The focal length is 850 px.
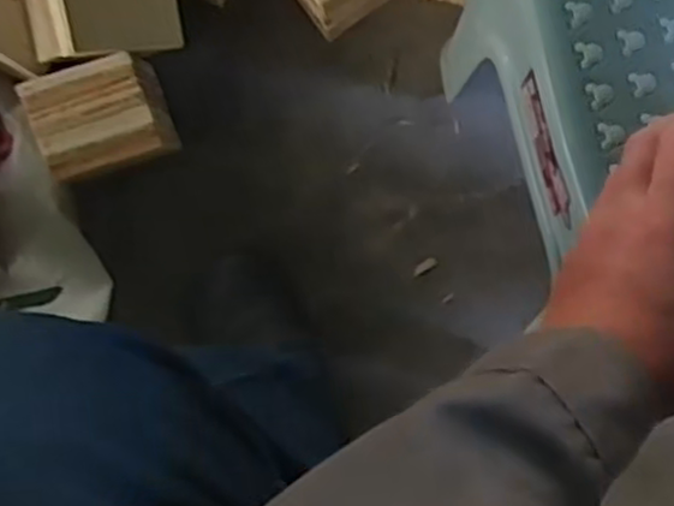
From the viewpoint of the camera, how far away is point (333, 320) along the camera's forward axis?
0.764 metres

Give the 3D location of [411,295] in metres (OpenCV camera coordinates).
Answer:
(0.069, 0.039, 0.775)

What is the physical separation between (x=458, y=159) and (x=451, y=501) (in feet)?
1.785

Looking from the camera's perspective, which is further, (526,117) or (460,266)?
(460,266)

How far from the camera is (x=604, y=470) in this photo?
1.044 feet

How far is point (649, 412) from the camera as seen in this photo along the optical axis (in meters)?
0.340

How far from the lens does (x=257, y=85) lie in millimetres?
811

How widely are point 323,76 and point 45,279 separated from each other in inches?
12.71

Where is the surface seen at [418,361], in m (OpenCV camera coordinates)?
(0.075, 0.098, 0.764)

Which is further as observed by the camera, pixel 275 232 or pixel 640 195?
pixel 275 232

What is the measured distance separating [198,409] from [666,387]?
0.196 meters

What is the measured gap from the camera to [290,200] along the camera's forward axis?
2.547 ft

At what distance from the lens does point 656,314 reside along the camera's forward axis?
349mm

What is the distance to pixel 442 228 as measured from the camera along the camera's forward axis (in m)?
0.783

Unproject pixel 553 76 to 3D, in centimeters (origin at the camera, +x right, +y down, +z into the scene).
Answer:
(12.4, -10.0, 48.2)

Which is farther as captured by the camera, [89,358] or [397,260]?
[397,260]

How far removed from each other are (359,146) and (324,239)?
0.314ft

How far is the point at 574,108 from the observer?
0.475 metres

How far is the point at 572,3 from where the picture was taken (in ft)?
1.570

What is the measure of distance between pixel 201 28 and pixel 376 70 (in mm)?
166

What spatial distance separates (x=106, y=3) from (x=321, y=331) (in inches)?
12.65

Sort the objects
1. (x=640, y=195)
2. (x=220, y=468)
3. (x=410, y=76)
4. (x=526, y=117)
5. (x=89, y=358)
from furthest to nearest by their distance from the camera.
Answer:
(x=410, y=76), (x=526, y=117), (x=640, y=195), (x=220, y=468), (x=89, y=358)

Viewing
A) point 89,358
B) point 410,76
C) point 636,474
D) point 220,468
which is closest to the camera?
point 89,358
